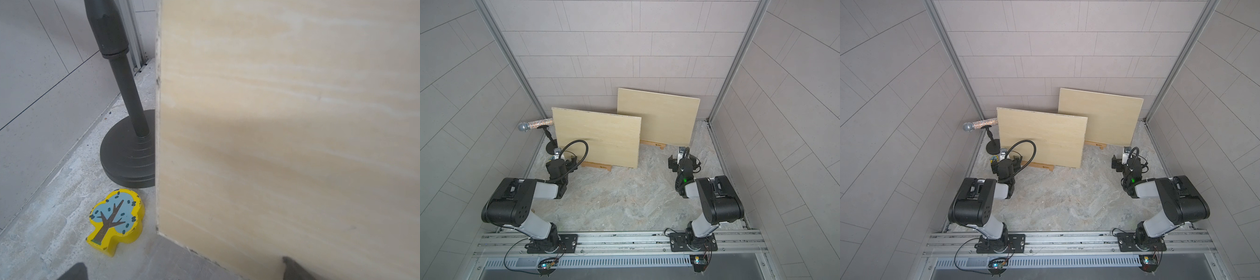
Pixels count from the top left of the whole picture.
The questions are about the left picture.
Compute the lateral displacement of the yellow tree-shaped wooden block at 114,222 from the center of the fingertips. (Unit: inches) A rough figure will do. Around 3 in left.
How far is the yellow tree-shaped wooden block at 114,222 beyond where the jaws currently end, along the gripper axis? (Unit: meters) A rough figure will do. The yellow tree-shaped wooden block at 114,222: 0.09 m.
